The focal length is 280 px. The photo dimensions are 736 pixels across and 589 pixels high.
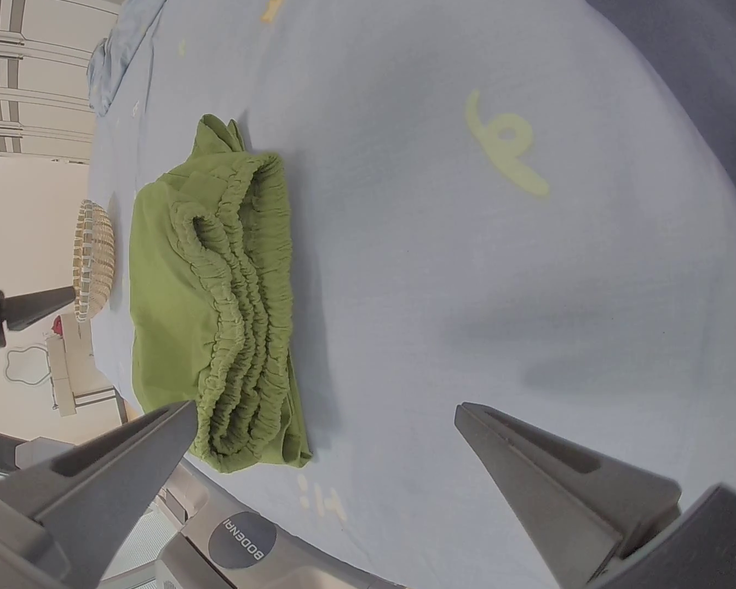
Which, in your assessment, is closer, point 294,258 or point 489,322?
point 489,322

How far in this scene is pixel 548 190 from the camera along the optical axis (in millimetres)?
94

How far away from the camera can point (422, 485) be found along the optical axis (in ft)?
0.430

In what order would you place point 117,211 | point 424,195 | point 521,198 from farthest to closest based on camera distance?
point 117,211 > point 424,195 > point 521,198

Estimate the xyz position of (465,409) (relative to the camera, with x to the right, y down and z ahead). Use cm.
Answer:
(3.4, 3.9, 9.3)

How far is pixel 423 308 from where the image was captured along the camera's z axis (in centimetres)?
12.6

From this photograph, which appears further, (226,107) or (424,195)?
(226,107)

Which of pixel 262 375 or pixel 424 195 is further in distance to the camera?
pixel 262 375

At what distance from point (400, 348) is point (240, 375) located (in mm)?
83

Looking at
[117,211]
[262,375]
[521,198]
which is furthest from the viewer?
[117,211]

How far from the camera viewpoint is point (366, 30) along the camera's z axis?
0.122m

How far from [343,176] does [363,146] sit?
0.063ft

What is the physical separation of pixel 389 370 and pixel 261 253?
0.092 m

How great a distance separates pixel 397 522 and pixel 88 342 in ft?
11.474

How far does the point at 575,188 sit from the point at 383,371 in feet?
0.370

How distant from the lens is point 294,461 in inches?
6.40

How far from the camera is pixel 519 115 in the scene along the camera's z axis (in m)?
0.094

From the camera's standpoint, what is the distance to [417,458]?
0.433ft

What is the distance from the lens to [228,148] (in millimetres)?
176

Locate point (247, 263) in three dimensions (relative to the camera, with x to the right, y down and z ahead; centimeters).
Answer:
(-6.3, -1.6, 13.8)

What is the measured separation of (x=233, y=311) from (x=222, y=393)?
1.77 inches

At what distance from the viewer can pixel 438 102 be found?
0.362ft

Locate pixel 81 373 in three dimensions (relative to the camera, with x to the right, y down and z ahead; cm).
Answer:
(-293.2, 92.0, 200.2)
